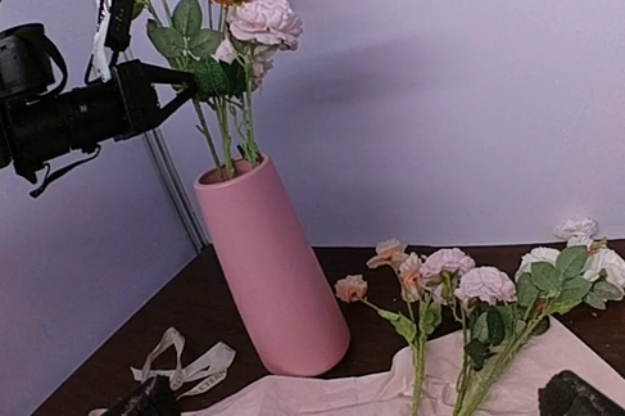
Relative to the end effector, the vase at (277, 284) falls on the left.
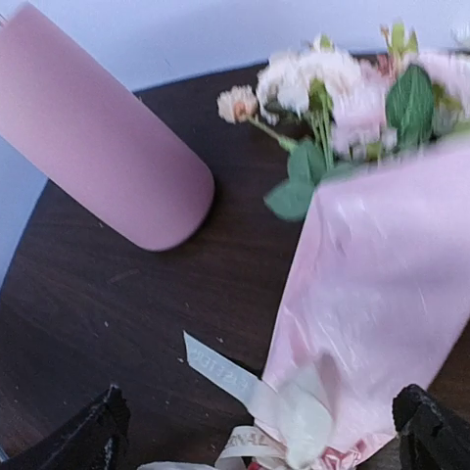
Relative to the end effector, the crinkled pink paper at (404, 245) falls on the right.
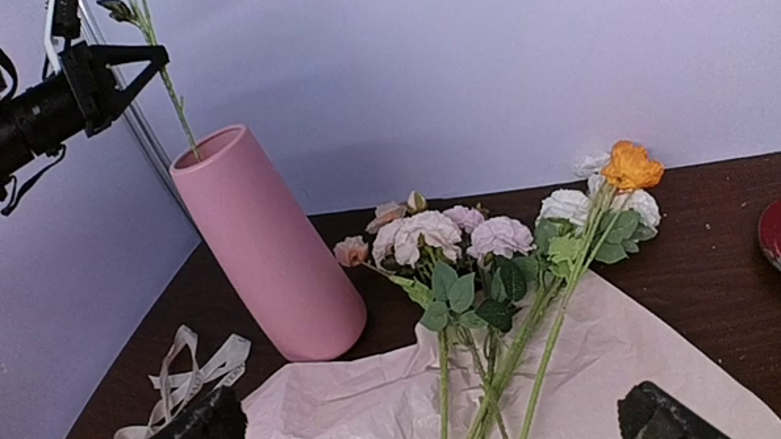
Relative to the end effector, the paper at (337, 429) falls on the left.
